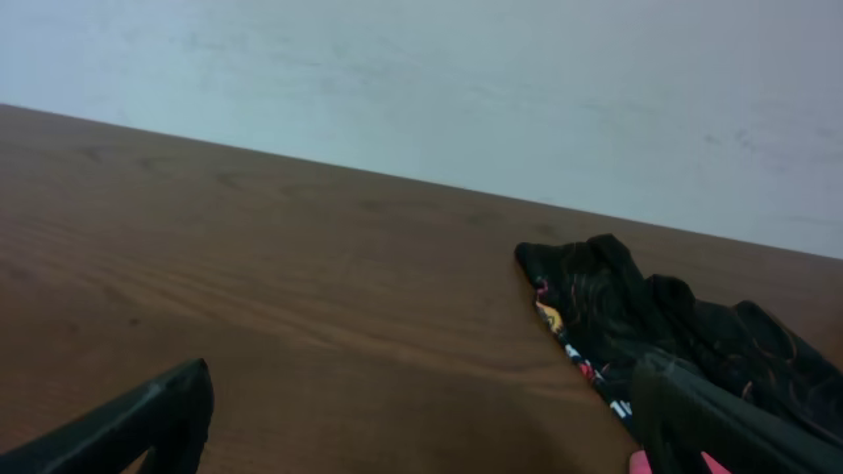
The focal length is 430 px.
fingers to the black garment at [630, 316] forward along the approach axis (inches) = 9.8
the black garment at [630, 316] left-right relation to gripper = right
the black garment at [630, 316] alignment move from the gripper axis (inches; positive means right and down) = (7.5, 6.1)
